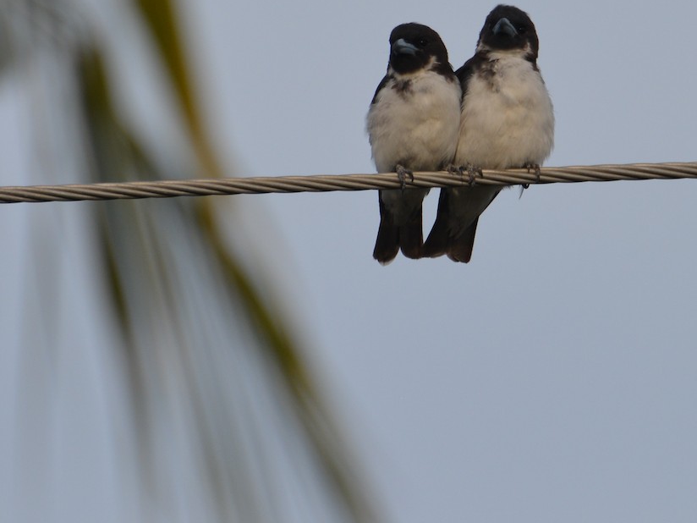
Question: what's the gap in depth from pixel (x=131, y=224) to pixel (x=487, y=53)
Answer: 0.75 m

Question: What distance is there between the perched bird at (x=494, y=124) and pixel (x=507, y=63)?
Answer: 0.05 m

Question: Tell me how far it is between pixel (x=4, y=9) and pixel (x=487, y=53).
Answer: 0.76 m

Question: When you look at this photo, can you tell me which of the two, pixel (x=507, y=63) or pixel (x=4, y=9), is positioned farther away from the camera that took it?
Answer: Pixel (x=507, y=63)

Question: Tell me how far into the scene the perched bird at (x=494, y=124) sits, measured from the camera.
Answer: 1.27 m

